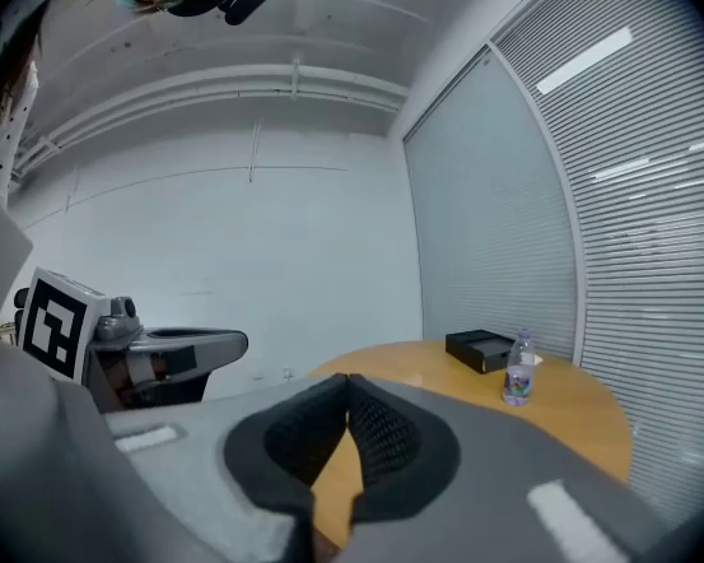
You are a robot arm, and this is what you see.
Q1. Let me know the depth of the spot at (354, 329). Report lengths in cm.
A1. 164.6 centimetres

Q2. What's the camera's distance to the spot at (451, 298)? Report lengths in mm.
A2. 1226 millimetres

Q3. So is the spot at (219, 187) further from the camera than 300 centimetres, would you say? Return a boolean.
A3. false

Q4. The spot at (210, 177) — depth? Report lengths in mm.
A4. 1371 millimetres

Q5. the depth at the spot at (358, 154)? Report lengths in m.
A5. 1.755 metres

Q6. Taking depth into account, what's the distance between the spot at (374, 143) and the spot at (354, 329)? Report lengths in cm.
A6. 195.3 centimetres

